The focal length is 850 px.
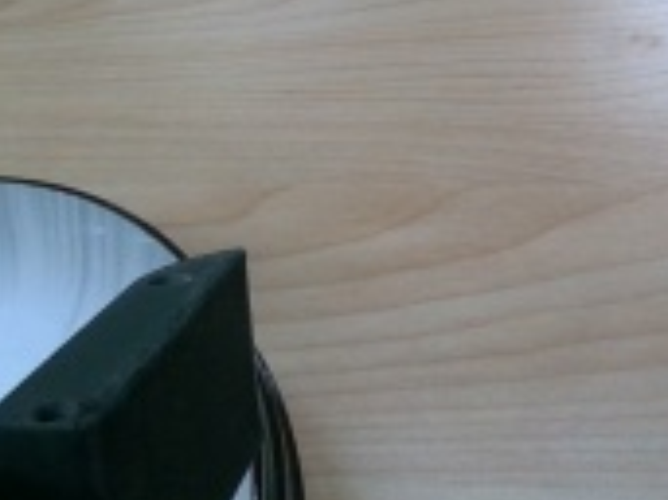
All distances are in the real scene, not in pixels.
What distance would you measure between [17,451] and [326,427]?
132 mm

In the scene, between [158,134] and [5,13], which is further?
[5,13]

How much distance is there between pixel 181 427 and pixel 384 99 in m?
0.190

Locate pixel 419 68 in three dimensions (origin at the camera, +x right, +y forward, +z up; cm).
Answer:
(2.8, 26.5, 5.7)

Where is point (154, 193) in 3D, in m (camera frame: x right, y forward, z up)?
(-0.050, 0.260, 0.016)

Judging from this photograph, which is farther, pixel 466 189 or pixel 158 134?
pixel 158 134

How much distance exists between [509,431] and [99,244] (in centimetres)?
9.7

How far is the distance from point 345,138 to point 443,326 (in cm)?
7.4

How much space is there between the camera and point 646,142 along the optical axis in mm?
224

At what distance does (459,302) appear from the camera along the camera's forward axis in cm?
20.9

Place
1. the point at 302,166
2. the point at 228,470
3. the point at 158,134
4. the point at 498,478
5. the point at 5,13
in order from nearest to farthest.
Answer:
the point at 228,470, the point at 498,478, the point at 302,166, the point at 158,134, the point at 5,13

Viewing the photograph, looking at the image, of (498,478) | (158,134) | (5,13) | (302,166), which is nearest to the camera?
(498,478)

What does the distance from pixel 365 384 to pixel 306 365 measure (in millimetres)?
16

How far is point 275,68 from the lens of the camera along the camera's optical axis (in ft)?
0.928

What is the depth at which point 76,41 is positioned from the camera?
31.9 cm

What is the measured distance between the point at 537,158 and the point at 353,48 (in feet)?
0.260

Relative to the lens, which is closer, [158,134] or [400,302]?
[400,302]

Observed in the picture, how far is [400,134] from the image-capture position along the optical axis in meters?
0.250

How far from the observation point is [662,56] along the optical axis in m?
0.242

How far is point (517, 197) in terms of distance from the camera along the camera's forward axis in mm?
225

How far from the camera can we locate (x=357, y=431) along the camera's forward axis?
19.5 cm

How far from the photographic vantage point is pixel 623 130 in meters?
0.229

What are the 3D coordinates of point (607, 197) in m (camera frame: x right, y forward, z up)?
(0.073, 0.216, 0.014)
